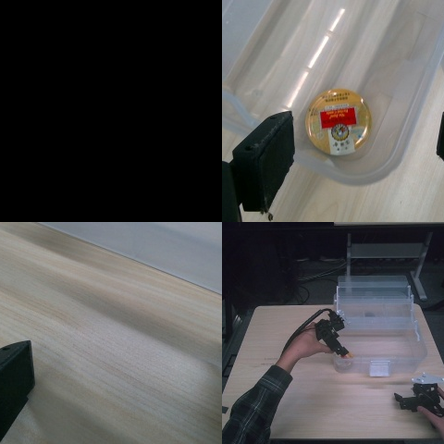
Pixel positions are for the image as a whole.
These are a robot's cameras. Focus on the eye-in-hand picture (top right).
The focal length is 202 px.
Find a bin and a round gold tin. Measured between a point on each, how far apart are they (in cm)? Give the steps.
Bin: at (430, 69), depth ≈ 25.2 cm
Round gold tin: at (338, 122), depth ≈ 20.9 cm
Gap across the image ≈ 13.1 cm
Depth gap = 25.2 - 20.9 = 4.3 cm
Straight-line distance = √(gap across the image² + depth gap²) = √(13.1² + 4.3²) = 13.8 cm
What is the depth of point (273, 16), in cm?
25.8
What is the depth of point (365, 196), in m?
0.22
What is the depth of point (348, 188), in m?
0.22
